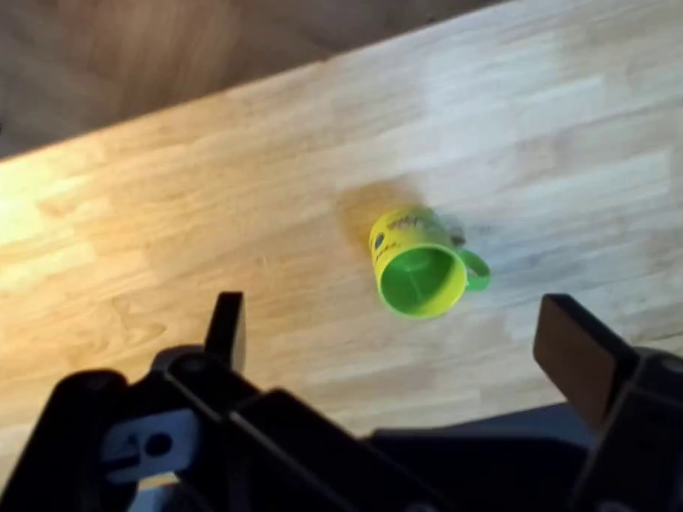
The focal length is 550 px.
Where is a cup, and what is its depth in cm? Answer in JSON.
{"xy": [425, 269], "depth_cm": 60.9}
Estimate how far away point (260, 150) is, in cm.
56.7
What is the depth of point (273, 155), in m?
0.570
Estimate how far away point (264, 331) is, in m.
0.675
